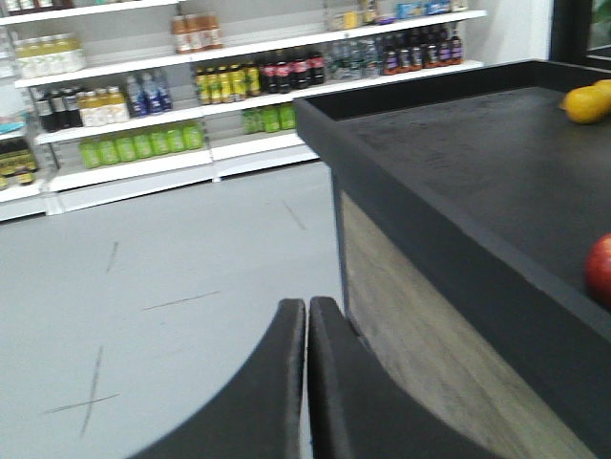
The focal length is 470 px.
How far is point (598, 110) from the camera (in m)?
1.02
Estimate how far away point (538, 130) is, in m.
1.04
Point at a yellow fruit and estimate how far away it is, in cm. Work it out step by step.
Position in the image: (586, 104)
Edges: (587, 86), (587, 122)
Size in pixels = 122 - 86 = 36 px
Real size ≈ 7.9 cm
Depth = focal length · real size / size in pixels = 470 · 7.9 / 36 = 103.1 cm
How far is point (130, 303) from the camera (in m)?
1.83
